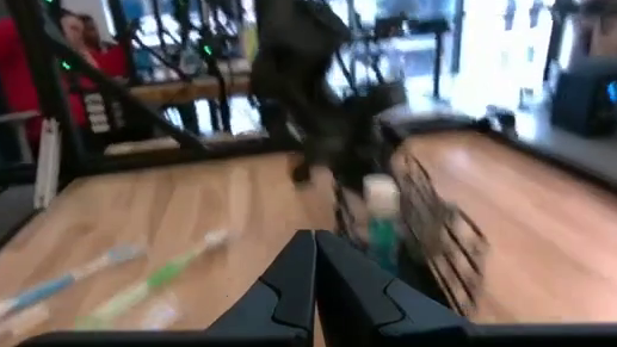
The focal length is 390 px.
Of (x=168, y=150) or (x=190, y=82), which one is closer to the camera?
(x=168, y=150)

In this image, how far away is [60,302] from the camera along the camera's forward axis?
1.132ft

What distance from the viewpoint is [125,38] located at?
5.718 feet

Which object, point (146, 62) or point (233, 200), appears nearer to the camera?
point (233, 200)

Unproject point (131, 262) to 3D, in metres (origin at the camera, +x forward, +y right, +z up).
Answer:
(0.400, -0.189, -0.096)

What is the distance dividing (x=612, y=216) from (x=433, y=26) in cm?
417.1

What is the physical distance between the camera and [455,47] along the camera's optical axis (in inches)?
170.02

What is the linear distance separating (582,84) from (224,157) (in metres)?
3.123

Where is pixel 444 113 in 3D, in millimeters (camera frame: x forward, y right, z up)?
(778, 263, 116)

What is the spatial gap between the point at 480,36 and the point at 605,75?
1716 mm

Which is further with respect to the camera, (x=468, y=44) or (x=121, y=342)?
(x=468, y=44)

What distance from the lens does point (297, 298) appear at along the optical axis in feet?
0.219

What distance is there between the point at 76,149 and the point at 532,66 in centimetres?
459.2

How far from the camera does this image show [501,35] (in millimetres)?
4287

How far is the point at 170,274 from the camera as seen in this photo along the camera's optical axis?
377mm

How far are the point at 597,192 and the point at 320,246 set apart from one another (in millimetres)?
517

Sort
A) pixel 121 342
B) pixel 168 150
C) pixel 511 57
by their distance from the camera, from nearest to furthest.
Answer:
pixel 121 342 → pixel 168 150 → pixel 511 57

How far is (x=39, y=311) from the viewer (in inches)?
13.02

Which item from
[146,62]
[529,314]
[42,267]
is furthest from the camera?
[146,62]

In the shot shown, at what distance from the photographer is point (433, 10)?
432.3 centimetres

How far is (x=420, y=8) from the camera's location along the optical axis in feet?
14.157

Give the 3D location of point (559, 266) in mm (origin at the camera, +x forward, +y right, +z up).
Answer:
(361, 226, -84)

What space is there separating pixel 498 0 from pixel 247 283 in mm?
4745
